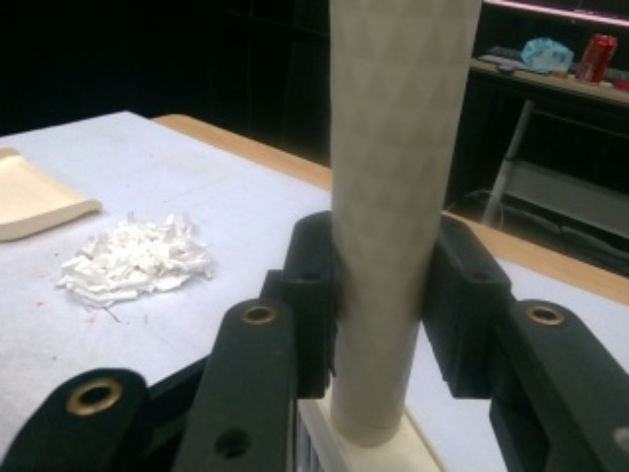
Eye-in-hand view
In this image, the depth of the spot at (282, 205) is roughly 49 centimeters.
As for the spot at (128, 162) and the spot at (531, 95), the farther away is the spot at (531, 95).
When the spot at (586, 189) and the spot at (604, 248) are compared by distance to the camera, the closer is the spot at (586, 189).
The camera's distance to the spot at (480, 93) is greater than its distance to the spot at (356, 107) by 153 centimeters.
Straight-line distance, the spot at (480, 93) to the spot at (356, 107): 173 centimeters.
